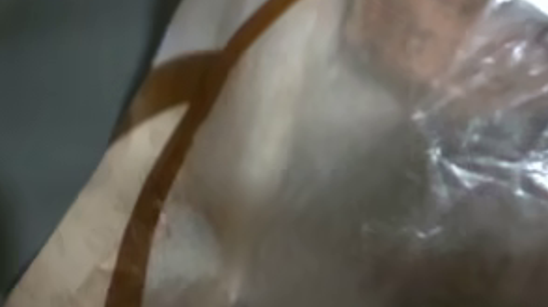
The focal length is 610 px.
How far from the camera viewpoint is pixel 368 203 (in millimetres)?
92

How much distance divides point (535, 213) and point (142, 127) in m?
0.060

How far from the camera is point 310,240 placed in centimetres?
9.4

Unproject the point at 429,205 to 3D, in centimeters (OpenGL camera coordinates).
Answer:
(2.2, -0.8, -9.0)

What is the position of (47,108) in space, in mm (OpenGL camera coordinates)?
(-37, 7, -97)

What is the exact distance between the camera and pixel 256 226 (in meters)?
0.094

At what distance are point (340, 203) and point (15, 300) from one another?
58 millimetres

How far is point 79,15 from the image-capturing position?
94 mm

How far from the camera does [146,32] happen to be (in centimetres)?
9.5

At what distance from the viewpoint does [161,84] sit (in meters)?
0.095

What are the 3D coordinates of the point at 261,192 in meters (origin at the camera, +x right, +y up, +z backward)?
(-0.002, -0.006, -0.093)

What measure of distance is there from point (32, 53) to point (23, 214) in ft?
0.091

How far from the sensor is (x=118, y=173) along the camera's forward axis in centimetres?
9.7

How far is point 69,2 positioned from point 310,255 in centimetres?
5.5

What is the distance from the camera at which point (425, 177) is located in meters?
0.091

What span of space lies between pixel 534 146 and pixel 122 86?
0.063m

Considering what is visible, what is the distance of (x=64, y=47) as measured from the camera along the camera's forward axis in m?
0.095
